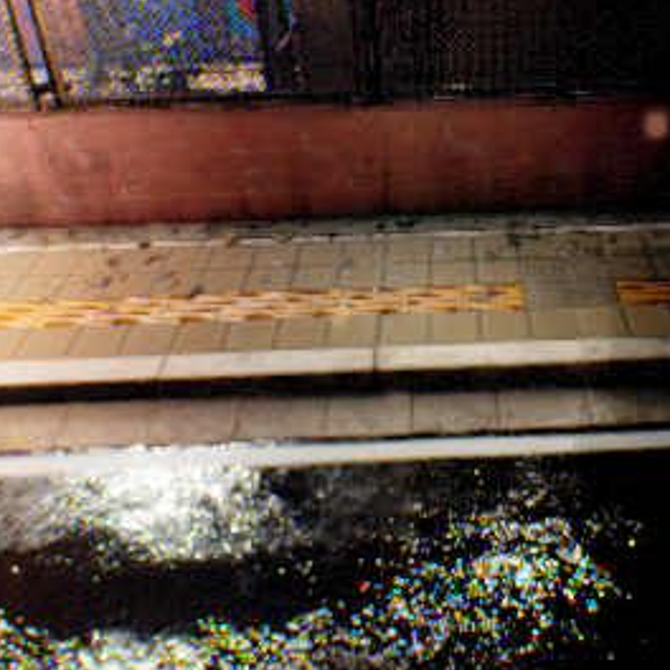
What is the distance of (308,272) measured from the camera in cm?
636

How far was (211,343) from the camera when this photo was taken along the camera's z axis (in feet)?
18.9

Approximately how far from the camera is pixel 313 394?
18.0 feet

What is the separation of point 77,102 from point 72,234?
1.17 m

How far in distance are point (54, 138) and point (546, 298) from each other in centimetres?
408

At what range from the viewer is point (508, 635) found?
3.97m

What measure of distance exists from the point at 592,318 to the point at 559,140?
166cm

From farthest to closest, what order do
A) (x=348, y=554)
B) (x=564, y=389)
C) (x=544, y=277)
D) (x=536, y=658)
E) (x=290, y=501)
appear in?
(x=544, y=277)
(x=564, y=389)
(x=290, y=501)
(x=348, y=554)
(x=536, y=658)

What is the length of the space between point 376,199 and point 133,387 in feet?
8.09

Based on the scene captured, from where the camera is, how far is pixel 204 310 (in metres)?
6.09

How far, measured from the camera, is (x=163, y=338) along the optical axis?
232 inches

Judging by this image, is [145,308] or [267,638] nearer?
[267,638]

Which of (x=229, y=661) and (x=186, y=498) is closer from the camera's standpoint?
(x=229, y=661)

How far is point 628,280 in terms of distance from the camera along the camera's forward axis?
18.9ft

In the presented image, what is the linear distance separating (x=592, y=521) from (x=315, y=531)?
150 cm

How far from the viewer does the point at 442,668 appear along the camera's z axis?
3905 millimetres

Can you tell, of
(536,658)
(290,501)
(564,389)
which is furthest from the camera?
(564,389)

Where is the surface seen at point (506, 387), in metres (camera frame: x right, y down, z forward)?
(1.15, 0.33, 5.30)

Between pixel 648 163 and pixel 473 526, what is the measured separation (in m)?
3.52

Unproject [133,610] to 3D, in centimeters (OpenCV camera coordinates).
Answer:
(-93, 131, 444)

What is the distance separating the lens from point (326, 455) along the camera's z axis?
5.08m

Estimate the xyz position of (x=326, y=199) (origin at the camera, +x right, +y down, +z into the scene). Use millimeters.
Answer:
(-34, -1163, 6829)
